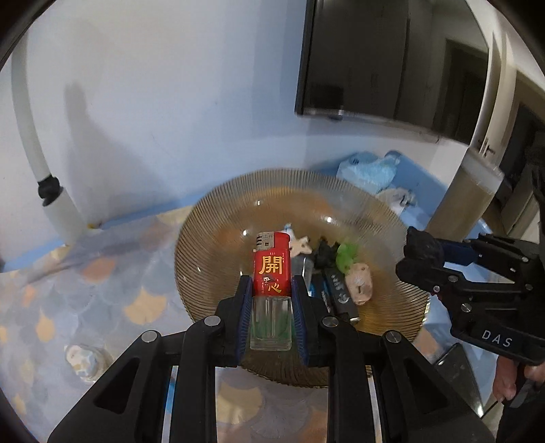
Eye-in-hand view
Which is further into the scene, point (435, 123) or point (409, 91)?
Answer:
point (435, 123)
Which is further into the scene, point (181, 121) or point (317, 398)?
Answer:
point (181, 121)
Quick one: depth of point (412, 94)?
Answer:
about 10.3 inches
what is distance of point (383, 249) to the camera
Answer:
about 10.0 inches
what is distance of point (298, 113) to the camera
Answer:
about 9.0 inches
